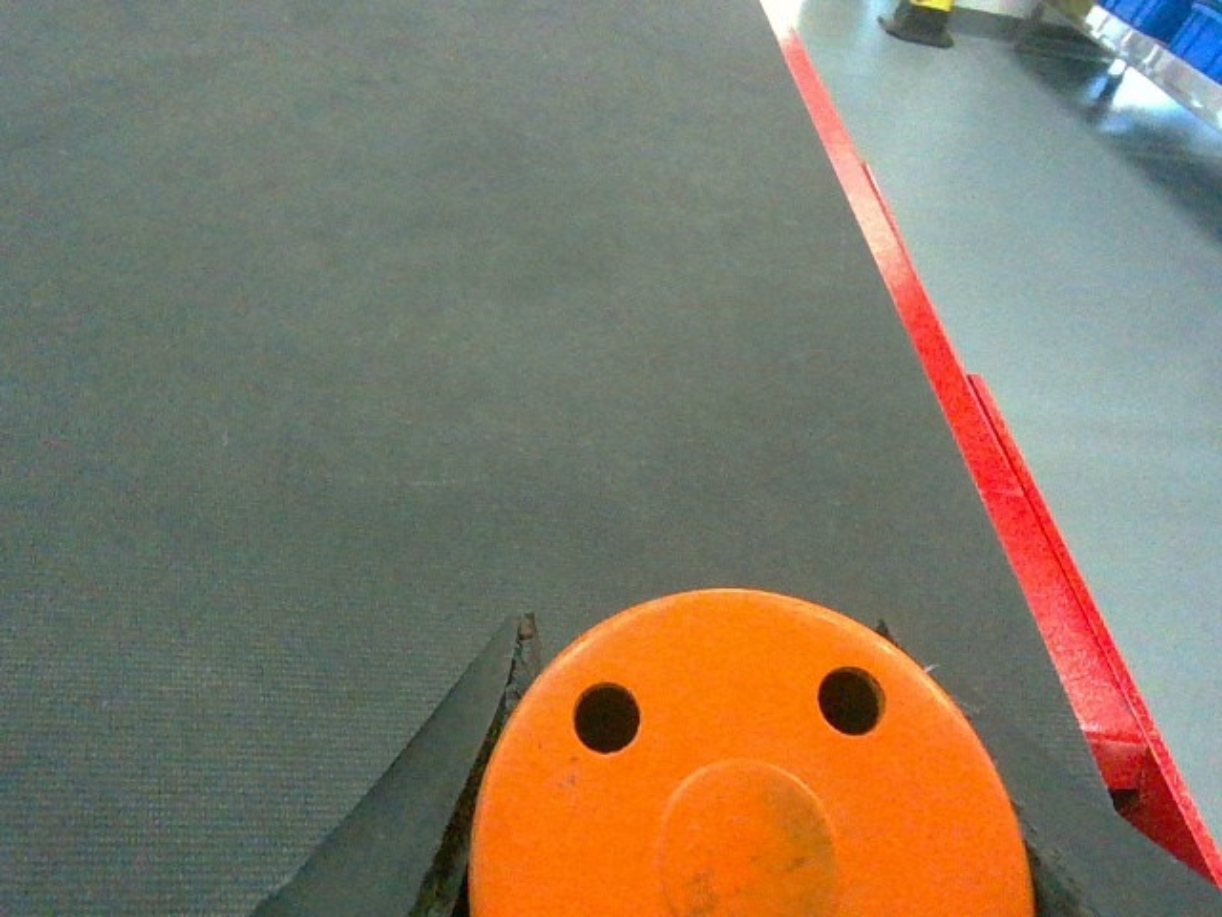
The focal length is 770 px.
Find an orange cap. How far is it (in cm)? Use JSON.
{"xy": [747, 761], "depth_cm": 6.6}
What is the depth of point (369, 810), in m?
0.065
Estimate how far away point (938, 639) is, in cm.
32.2
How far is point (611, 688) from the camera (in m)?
0.069
